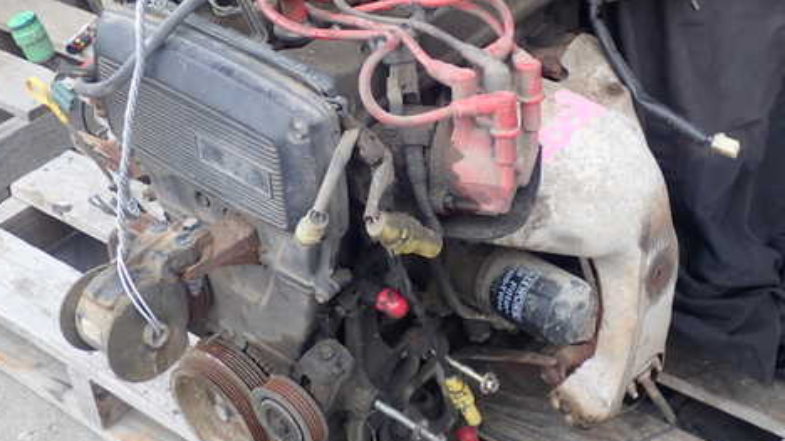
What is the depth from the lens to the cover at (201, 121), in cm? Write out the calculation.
Edge pixels: (93, 49), (332, 153)
Actual size across the line of sight ≈ 22.2 cm
Size in pixels = sqrt((332 - 93)^2 + (153 - 49)^2) = 261 px
Focal length ≈ 1160 px
Depth = focal length * actual size / size in pixels = 1160 * 22.2 / 261 = 98.7 cm
